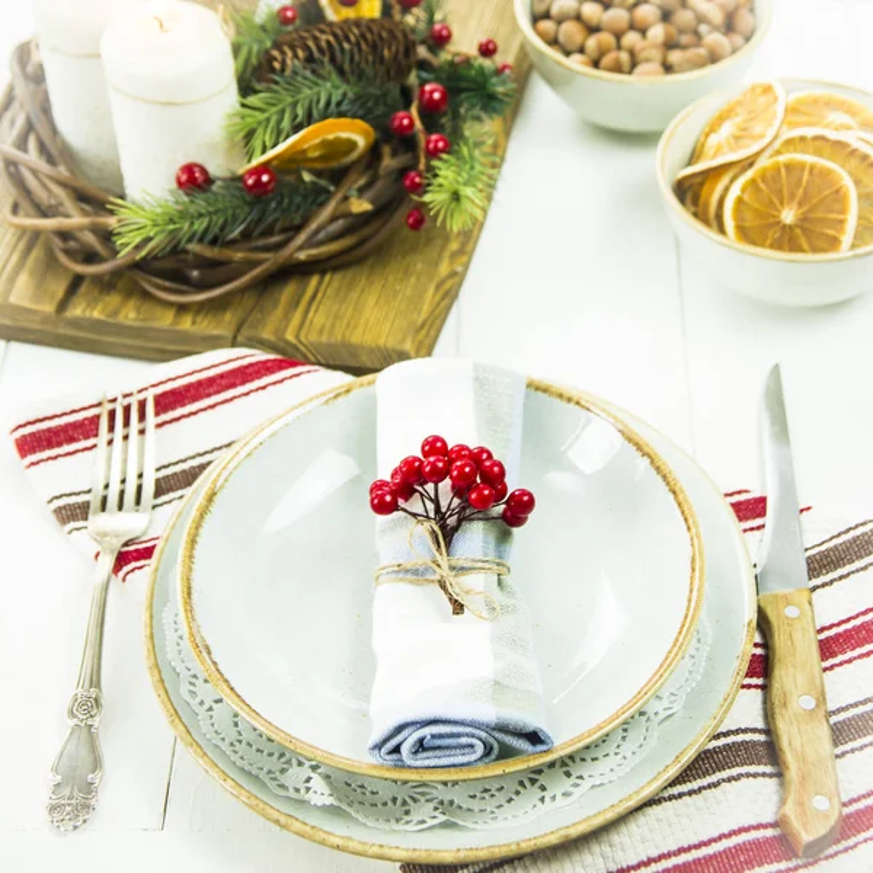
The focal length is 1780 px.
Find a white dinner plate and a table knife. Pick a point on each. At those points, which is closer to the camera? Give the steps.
White dinner plate: pixel (512, 832), depth ≈ 64.6 cm
Table knife: pixel (793, 652), depth ≈ 71.1 cm
Depths: 64.6 < 71.1
Closer to the camera: white dinner plate
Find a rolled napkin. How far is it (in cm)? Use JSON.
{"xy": [416, 619], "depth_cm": 67.8}
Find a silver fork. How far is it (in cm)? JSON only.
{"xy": [108, 533], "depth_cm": 77.6}
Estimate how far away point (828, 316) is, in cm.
91.4
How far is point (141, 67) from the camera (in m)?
0.833
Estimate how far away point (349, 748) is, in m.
0.669
